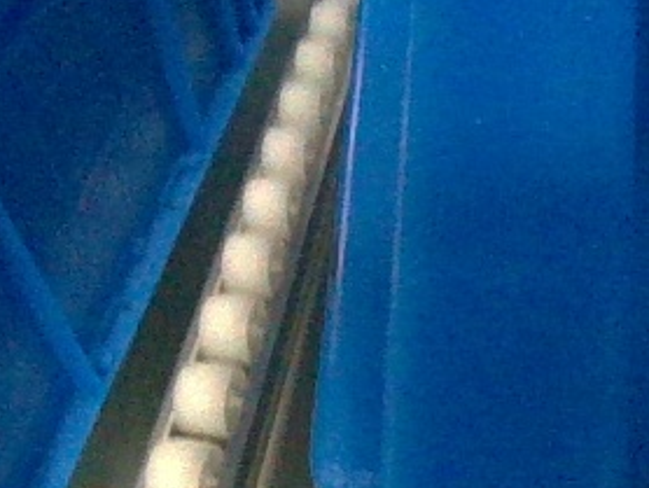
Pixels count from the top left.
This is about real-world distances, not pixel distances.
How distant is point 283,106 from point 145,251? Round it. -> About 11 centimetres apart.
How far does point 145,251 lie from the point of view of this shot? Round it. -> Around 38 centimetres.
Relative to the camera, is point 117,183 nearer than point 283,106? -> yes
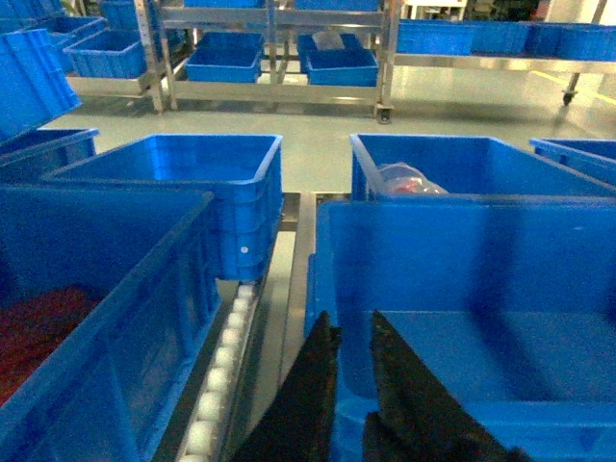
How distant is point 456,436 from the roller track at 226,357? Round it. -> About 40 centimetres apart.
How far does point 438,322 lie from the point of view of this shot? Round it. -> Around 52 centimetres.
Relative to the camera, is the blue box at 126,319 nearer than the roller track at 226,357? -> yes
